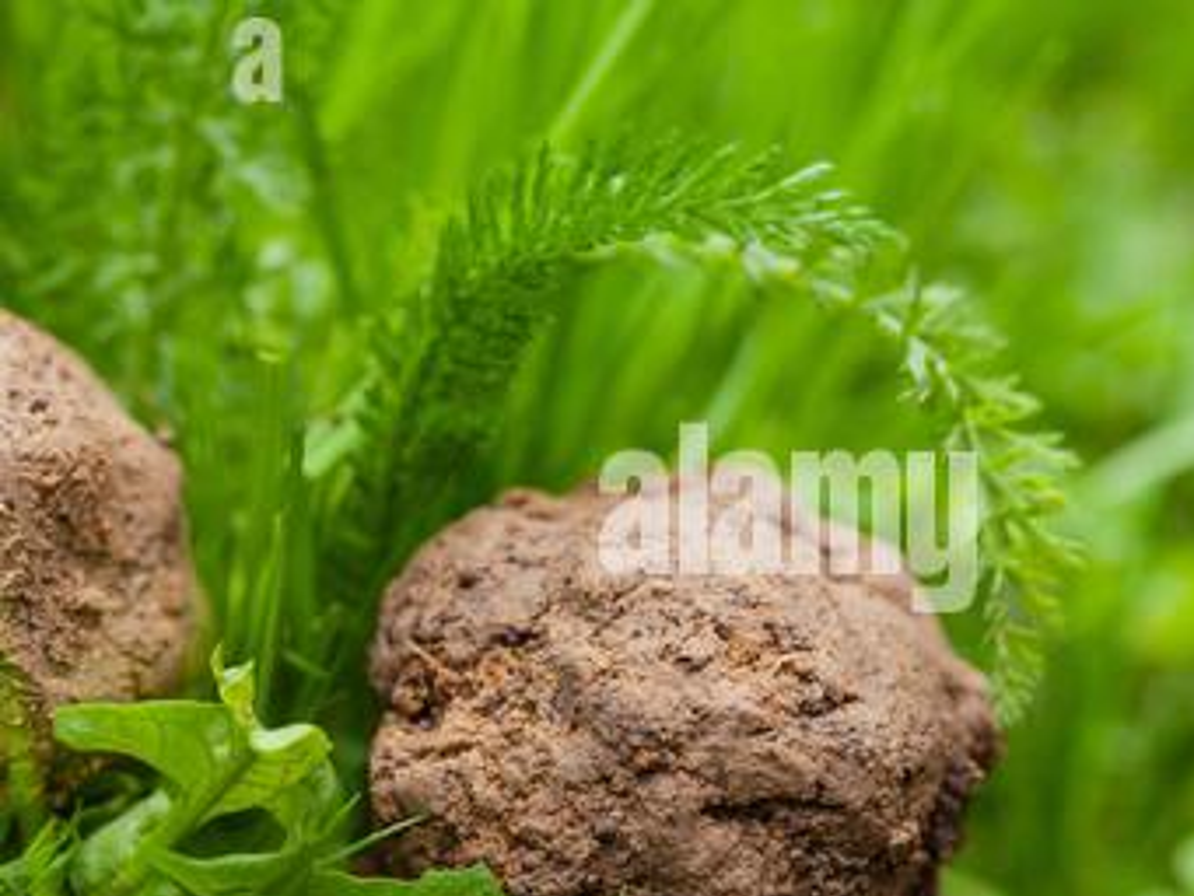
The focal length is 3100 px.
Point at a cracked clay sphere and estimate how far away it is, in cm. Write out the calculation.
Position in the image: (674, 747)
Edges: (372, 656), (954, 824)
Span in pixels = √((954 - 372)² + (824 - 656)²) = 606 px
True span ≈ 4.5 cm
Depth = focal length × true span / span in pixels = 3100 × 4.5 / 606 = 23.0 cm
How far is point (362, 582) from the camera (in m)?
0.26
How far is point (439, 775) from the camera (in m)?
0.23
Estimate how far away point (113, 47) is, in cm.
26.8
